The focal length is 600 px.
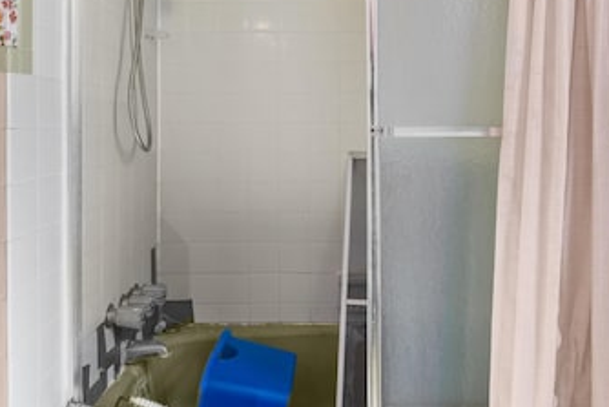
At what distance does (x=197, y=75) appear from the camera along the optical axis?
2.39 m

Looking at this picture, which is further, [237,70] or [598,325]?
[237,70]

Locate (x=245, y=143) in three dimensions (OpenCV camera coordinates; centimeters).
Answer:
(-24, -25, 243)

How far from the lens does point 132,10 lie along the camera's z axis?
6.46 ft

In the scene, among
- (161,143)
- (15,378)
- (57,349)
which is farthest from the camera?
(161,143)

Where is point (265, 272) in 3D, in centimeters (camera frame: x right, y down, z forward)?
(-16, 27, 250)

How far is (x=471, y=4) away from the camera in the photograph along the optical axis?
4.51ft

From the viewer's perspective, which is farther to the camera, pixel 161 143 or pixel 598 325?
pixel 161 143

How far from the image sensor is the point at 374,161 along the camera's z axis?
143cm

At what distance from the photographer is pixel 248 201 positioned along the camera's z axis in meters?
2.47

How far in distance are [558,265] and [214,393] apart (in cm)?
106

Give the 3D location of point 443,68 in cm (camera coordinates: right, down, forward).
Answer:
(34, -32, 140)

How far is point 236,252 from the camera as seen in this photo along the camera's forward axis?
98.2 inches

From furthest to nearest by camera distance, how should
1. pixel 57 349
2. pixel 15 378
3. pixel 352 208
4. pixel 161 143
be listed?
pixel 161 143 > pixel 352 208 > pixel 57 349 > pixel 15 378

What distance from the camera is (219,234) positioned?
2.49 metres

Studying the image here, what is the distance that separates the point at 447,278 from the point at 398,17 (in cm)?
64

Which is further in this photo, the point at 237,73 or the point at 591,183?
the point at 237,73

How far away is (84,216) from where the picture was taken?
62.3 inches

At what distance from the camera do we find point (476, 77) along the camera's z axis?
1.40m

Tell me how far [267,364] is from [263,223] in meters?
0.64

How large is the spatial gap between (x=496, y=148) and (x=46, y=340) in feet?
3.67

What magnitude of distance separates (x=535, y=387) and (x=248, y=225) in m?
1.38

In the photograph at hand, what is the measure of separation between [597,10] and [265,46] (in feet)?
4.53
